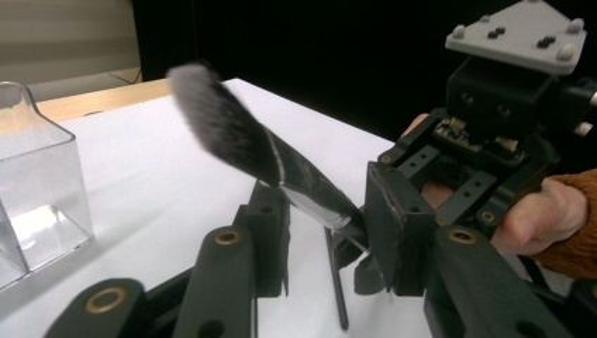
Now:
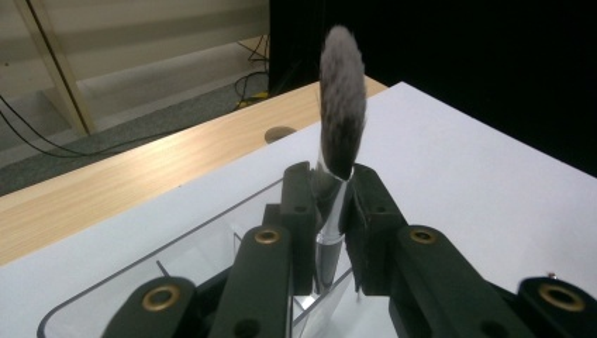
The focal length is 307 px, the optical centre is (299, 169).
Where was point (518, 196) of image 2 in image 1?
[314, 149]
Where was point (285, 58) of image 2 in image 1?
hidden
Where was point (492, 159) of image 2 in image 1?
[299, 127]
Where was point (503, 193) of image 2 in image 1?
[301, 147]
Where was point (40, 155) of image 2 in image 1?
out of view
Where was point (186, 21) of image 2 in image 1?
[40, 47]
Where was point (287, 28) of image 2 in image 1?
[159, 55]
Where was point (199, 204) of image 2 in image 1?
out of view
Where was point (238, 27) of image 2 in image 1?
[109, 56]
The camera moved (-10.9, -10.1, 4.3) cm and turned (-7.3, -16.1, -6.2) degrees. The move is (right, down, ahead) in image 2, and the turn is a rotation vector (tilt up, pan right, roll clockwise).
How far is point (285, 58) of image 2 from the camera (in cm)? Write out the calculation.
Match in image 1: hidden, so can't triangulate
Depth by eye: about 132.9 cm
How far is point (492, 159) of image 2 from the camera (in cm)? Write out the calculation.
Match in image 1: (299, 127)
Lens distortion: small
Without the rotation = (299, 127) rotated by (7.3, 16.1, 6.2) degrees = (396, 88)
Parallax in x = 396 - 492 = -96 px
Pixels from centre = 396 - 299 = 97 px
Depth = (focal length * move right - pixels from centre * move ahead) / parallax = (307 * (-10.9) - 97 * 4.3) / (-96) = (-3346.3 - 417.1) / (-96) = -3763.4 / (-96) = 39.2 cm
